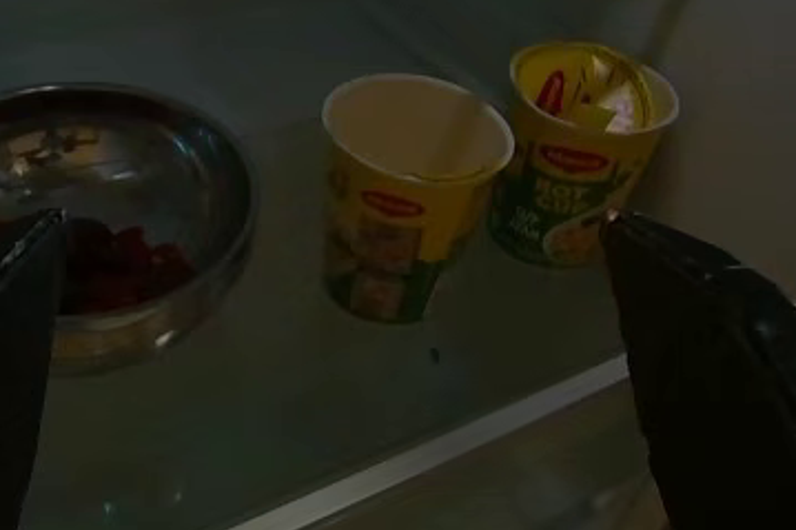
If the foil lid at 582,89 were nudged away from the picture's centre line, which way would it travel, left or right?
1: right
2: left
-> 1
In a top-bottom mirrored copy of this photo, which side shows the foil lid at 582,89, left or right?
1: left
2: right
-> 2
